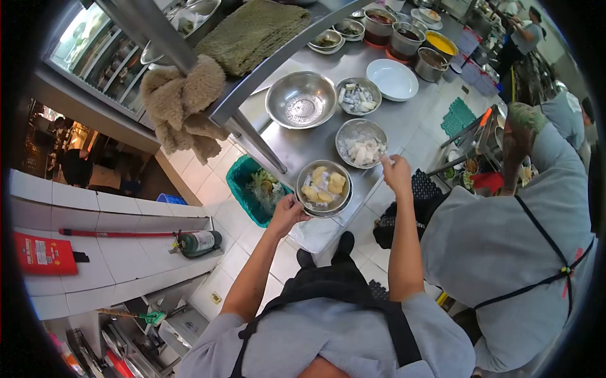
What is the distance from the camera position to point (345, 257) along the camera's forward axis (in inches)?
50.02

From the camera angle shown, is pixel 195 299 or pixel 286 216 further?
pixel 195 299

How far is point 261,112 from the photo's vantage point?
0.701 m

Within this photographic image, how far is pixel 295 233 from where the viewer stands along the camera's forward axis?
1089mm

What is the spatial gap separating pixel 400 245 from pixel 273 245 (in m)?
0.327

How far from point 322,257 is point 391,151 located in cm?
96.9

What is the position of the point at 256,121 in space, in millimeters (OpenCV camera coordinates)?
(-199, -256, 693)

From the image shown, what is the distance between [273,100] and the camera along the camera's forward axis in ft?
2.045

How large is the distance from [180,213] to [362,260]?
137.6cm

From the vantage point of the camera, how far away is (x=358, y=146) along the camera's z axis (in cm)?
60.7

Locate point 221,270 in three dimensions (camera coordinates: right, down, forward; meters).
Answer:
(-0.714, 0.680, 1.385)

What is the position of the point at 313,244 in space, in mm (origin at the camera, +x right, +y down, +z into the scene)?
(31, 310, 1039)

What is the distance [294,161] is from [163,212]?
1010mm

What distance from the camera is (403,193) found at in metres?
0.447

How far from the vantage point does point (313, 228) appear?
3.549ft

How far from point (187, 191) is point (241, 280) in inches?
54.43

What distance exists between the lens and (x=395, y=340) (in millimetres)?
188

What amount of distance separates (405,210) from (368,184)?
0.748ft

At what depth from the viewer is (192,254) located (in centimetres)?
107.4
